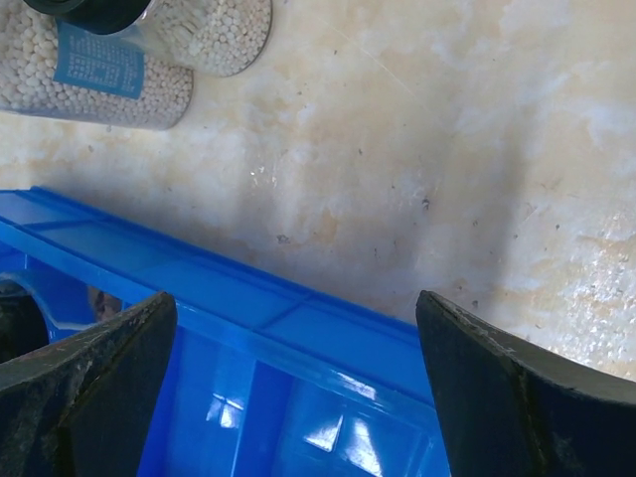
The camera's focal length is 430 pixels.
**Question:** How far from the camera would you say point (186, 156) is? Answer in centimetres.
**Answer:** Maybe 27.5 centimetres.

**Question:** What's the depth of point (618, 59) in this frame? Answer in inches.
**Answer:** It's about 7.2 inches away.

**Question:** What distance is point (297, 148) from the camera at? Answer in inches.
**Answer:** 9.6 inches or so.

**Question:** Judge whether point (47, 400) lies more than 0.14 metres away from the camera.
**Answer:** No.

